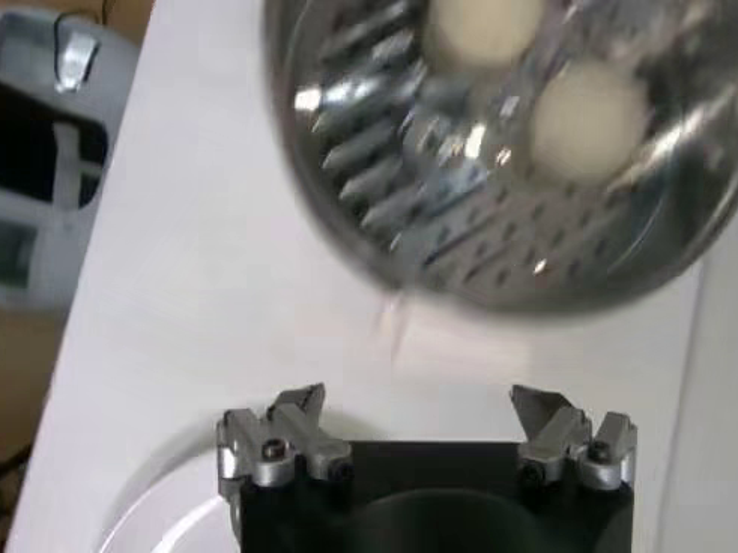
pixel (323, 167) camera range: 32.8 centimeters.
pixel (130, 259) range from camera: 46.2 centimeters.
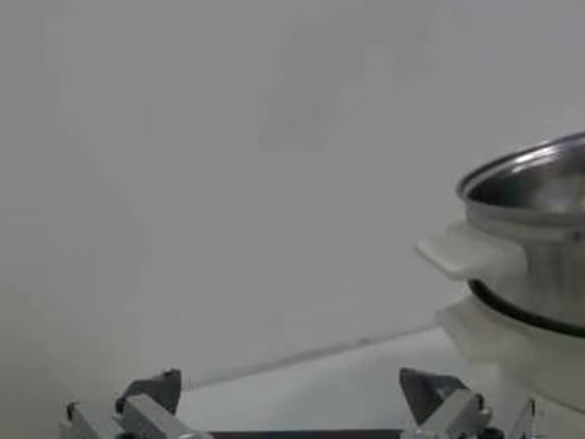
pixel (354, 29) camera range: 62.8 centimeters.
pixel (410, 159) range from camera: 66.4 centimeters.
